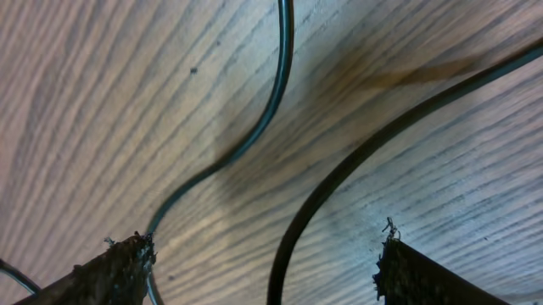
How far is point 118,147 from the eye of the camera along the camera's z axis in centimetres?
15.8

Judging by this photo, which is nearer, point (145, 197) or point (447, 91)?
point (447, 91)

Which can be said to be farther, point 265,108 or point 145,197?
point 145,197

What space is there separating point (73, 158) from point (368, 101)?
6.84 inches

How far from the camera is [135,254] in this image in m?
0.085

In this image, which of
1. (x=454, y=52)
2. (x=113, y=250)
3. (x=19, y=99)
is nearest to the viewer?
(x=113, y=250)

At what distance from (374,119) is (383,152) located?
0.052 ft

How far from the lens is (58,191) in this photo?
0.183 meters

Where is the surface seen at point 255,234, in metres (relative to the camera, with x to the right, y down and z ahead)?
(-0.008, 0.047, 0.157)

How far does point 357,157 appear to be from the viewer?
127 millimetres

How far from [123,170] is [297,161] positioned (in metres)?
0.104

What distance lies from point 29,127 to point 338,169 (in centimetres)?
18.7

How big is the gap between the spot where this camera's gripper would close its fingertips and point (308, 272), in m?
0.076

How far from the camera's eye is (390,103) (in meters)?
0.116

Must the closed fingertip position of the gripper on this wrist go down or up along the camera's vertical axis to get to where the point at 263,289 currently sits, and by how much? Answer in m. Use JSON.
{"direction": "down", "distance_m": 0.051}

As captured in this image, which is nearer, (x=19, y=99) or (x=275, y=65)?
(x=275, y=65)

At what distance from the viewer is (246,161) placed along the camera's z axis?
14.1 centimetres

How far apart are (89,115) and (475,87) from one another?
0.188 metres

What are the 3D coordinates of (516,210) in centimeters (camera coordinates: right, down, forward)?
(10.8, 2.6, 11.9)

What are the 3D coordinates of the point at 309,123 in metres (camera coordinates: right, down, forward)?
(0.018, -0.013, 0.127)

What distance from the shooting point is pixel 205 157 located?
14.6cm

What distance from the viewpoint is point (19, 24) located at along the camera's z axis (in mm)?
144

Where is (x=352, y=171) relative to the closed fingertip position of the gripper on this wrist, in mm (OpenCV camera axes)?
(40, -25, 35)

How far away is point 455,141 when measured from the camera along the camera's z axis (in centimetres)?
11.5

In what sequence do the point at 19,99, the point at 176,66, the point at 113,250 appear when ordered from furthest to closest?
the point at 19,99 → the point at 176,66 → the point at 113,250

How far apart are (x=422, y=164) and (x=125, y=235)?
0.595ft

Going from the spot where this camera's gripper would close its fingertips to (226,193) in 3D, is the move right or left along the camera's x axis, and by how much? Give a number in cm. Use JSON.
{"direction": "left", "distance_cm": 2.3}
